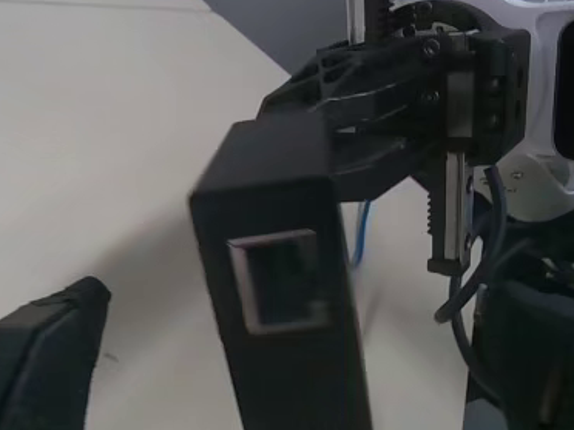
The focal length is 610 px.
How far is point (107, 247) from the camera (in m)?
0.27
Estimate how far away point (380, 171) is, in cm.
14.9
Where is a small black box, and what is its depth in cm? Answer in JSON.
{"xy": [264, 201], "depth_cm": 8.0}
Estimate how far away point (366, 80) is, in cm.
15.3
